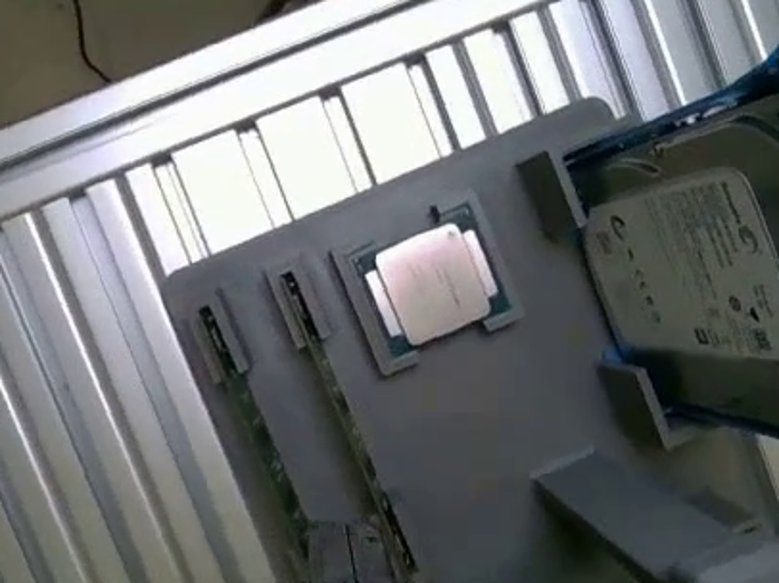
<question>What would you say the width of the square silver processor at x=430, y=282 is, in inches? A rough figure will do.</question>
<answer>approx. 2 in</answer>
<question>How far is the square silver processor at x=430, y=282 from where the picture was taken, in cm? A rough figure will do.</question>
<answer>approx. 31 cm</answer>
